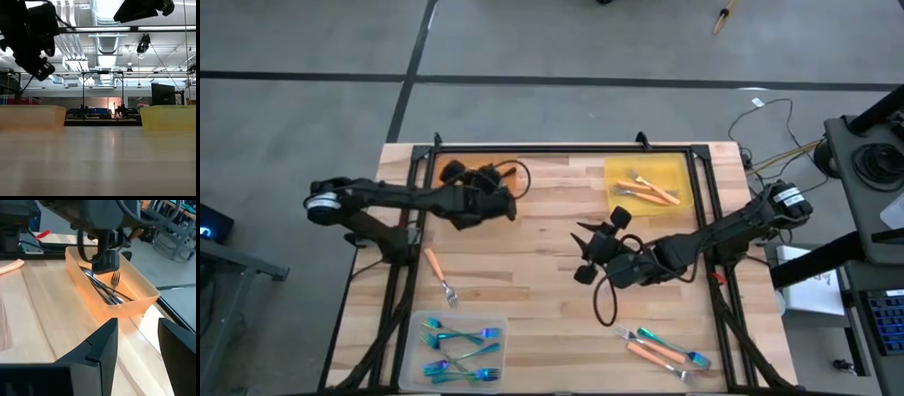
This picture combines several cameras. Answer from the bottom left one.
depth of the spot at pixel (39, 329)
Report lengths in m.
Depth: 0.383 m.
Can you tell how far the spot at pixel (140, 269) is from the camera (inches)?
That's 102.7 in.
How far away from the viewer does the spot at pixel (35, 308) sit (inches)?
Somewhere near 16.7 in.
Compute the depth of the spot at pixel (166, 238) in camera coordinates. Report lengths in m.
About 3.606 m.
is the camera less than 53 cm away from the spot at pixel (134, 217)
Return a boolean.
true
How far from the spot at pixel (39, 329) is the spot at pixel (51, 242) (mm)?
Best guess: 351 mm.
